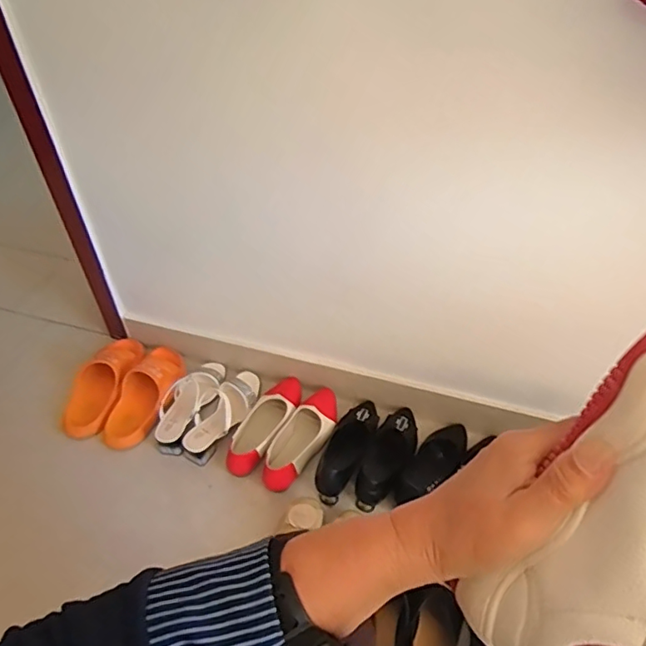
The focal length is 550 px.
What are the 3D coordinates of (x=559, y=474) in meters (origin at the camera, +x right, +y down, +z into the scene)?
(0.113, 0.072, 0.262)

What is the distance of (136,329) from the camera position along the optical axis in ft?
4.127

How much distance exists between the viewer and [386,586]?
303 millimetres

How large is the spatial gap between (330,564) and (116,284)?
1019 mm

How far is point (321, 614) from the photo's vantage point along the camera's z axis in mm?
300

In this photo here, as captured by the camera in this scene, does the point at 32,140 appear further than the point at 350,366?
No

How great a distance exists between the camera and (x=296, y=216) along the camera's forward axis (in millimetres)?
1159

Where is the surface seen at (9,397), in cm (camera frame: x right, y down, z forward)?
(-69.1, 16.4, 121.2)

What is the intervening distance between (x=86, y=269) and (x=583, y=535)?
3.692 ft

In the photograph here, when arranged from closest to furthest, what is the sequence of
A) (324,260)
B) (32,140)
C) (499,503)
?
(499,503) < (32,140) < (324,260)

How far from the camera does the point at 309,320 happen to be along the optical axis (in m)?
1.230

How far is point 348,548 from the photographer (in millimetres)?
306

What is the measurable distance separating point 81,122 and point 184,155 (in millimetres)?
185

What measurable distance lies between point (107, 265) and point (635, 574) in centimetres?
112.4

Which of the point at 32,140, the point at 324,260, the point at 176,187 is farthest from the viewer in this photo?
the point at 324,260

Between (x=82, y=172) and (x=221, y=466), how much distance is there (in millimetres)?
614

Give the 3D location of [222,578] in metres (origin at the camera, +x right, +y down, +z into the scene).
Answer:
(-0.057, 0.144, 0.311)

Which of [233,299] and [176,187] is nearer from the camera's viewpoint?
[176,187]

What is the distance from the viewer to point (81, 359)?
1329 millimetres

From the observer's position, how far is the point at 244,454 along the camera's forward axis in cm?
104.7

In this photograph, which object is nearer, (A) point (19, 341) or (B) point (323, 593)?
(B) point (323, 593)

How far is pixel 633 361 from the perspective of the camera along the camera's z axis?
0.819 feet

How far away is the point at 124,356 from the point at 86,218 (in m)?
0.320
